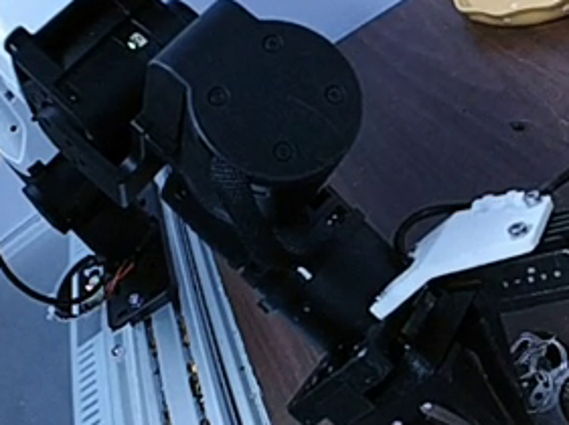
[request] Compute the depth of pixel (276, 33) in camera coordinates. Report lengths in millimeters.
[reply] 226 millimeters
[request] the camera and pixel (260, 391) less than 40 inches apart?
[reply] Yes
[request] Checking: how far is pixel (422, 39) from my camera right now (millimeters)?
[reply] 649 millimeters
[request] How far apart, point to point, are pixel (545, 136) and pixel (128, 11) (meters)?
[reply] 0.310 meters
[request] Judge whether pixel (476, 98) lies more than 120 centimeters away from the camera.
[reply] No
